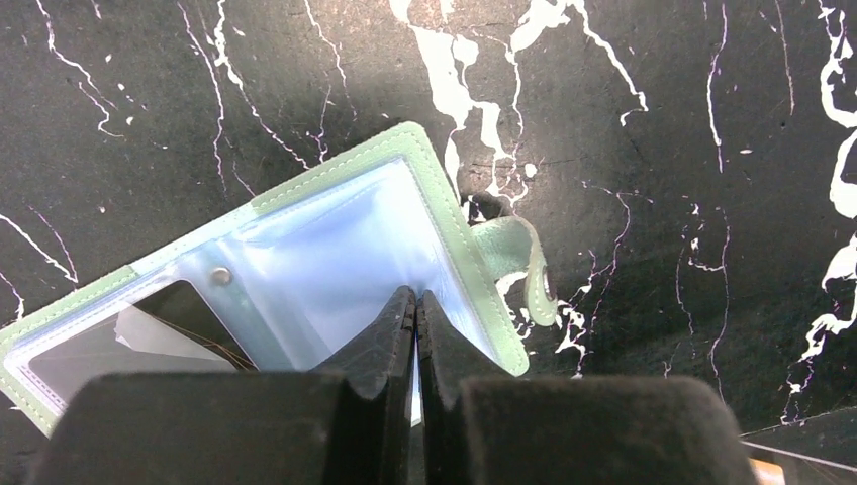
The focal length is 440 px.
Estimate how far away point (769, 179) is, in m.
0.159
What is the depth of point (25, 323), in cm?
14.2
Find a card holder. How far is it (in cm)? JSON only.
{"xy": [287, 272], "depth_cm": 14.7}
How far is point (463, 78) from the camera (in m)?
0.134
